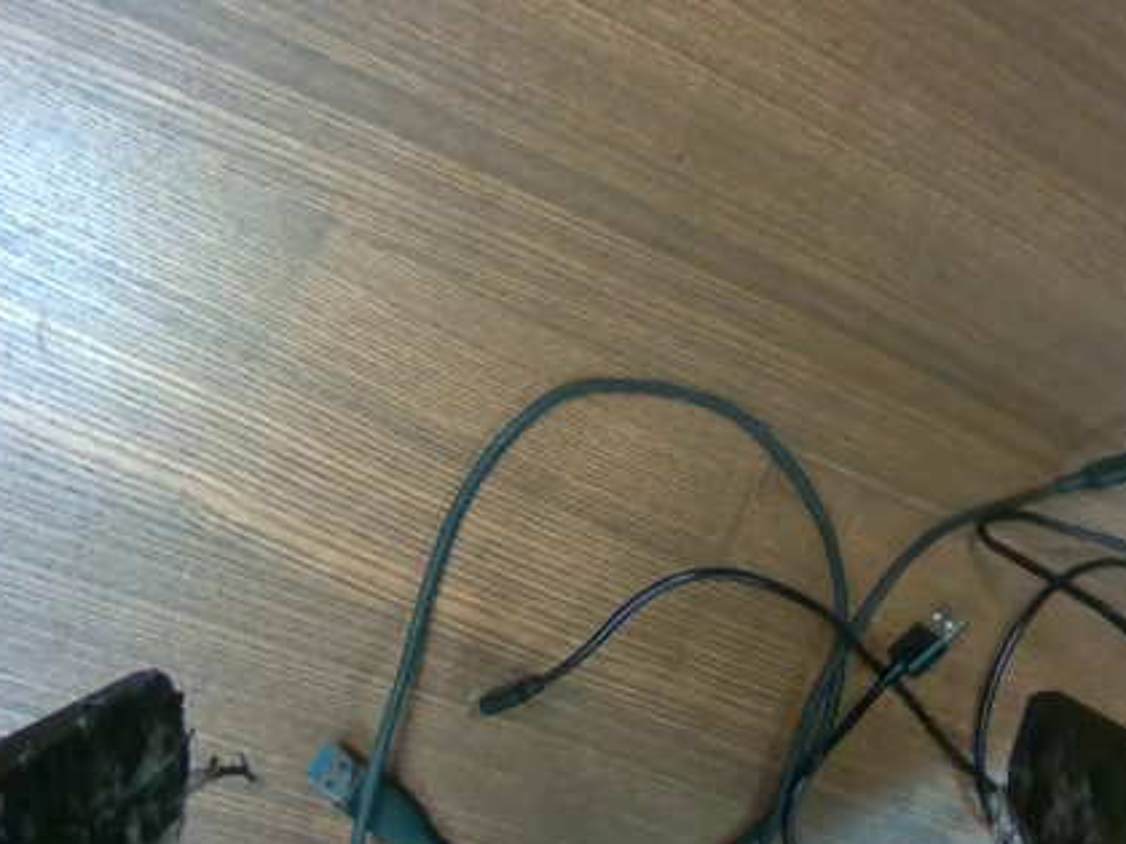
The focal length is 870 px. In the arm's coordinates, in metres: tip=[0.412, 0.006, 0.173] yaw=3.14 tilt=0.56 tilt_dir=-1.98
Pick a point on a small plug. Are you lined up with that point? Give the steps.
Small plug: pixel (920, 647)
Going straight down, the gripper lands at: (463, 558)
Error right in the picture ≈ 0.165 m
Error up in the picture ≈ -0.035 m
Picture right, in the arm's axes = (cos(yaw), sin(yaw)) = (cos(3.14), sin(3.14)) = (-1.000, 0.002)
Picture up, in the arm's axes = (-sin(yaw), cos(yaw)) = (-0.002, -1.000)
Move = error right × picture right + error up × picture up = 0.165 × (-1.000, 0.002) + (-0.035) × (-0.002, -1.000) = (-0.165, 0.035) m
New position = tip + move = (0.412, 0.006) + (-0.165, 0.035) = (0.247, 0.041) m
Length of the move = √((-0.165)² + 0.035²) = 0.169 m
Lined up (within 0.02 m)? 0.169 ≥ 0.02, so no
